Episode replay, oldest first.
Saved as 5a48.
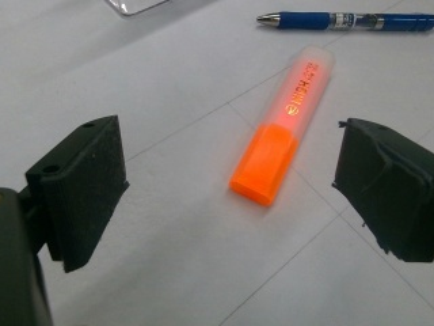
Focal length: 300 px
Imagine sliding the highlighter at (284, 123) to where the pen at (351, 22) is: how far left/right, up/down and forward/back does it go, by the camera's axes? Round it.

7cm right / 9cm up / 6cm forward

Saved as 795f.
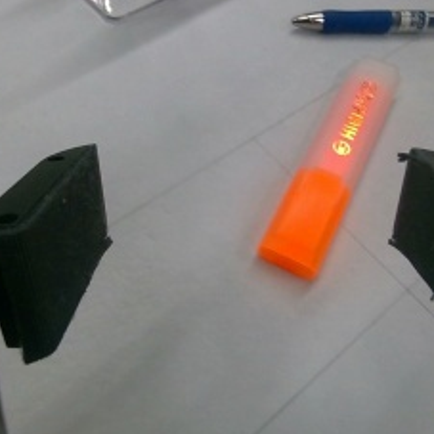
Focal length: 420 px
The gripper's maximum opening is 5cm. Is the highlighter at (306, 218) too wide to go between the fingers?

no

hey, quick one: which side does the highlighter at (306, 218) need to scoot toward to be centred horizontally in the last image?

left

